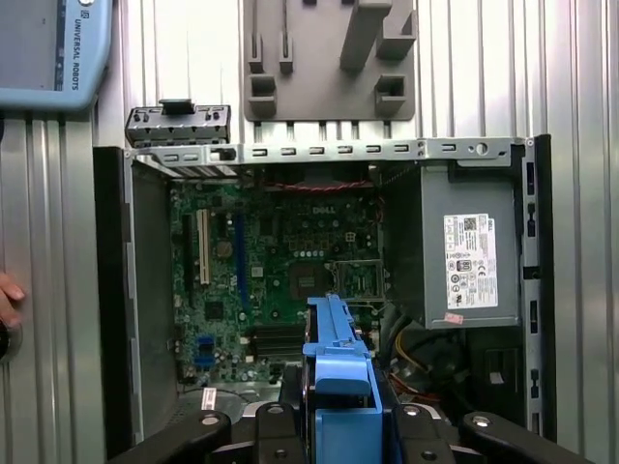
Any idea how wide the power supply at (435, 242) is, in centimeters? Somewhere near 8.0cm.
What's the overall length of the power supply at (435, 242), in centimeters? around 12.2cm
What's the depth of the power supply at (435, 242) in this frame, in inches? Around 12.3in.
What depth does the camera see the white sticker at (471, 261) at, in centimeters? The camera is 31.4cm from the white sticker at (471, 261).
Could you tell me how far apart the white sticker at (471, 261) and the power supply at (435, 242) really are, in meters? I'd say 0.034m.
